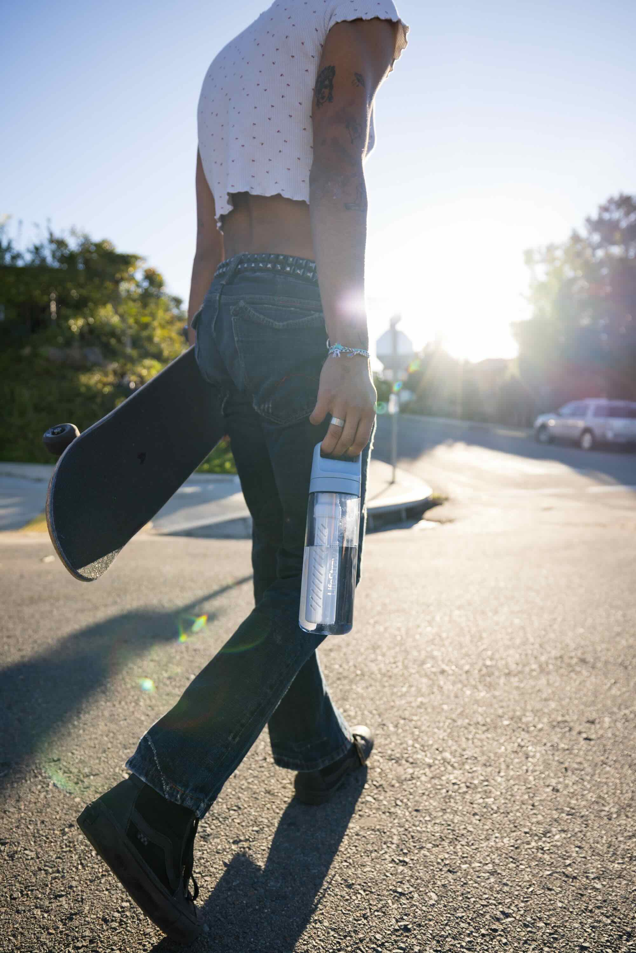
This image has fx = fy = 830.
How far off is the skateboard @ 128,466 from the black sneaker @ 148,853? The distance is about 58.0 centimetres.
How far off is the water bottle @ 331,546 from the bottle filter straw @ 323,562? The distance is about 2.4 centimetres.
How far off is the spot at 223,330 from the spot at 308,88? The distance is about 41.5 centimetres.
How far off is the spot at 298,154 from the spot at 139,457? The distance is about 56.2 centimetres.
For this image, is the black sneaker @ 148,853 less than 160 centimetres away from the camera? yes
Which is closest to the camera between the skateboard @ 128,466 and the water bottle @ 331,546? Going with the water bottle.
